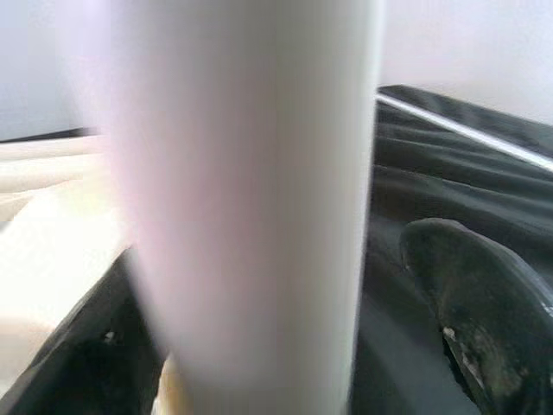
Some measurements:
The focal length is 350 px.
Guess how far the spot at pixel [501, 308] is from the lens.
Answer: 6.3 cm
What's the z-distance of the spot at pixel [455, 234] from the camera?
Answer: 7.8 cm
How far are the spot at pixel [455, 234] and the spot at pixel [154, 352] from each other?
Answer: 6.9 cm
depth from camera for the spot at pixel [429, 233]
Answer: 8.5 cm
